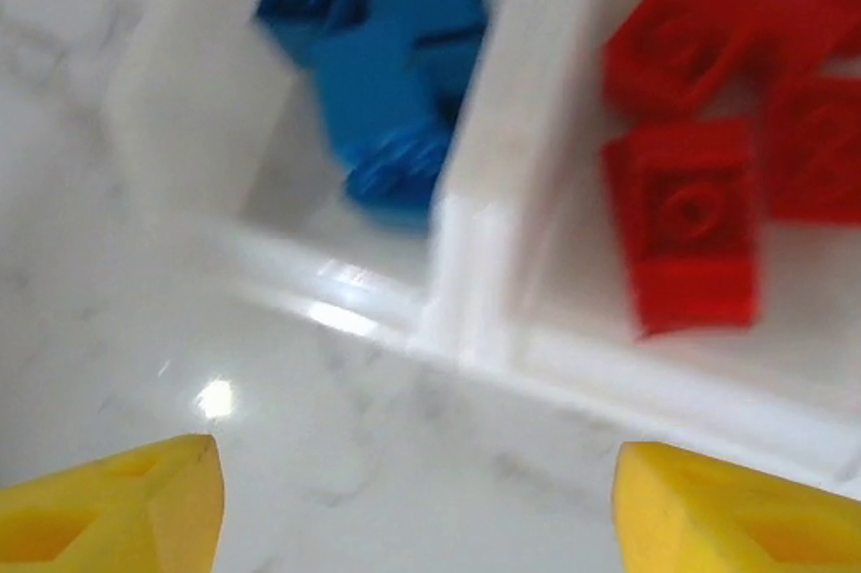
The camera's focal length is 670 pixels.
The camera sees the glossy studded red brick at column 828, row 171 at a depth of 20.0 centimeters.
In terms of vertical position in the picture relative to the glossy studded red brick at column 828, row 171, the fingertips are further down.
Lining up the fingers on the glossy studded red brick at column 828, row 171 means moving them 12.4 centimeters to the right and 0.1 centimeters up.
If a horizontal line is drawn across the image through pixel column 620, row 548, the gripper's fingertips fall above it.
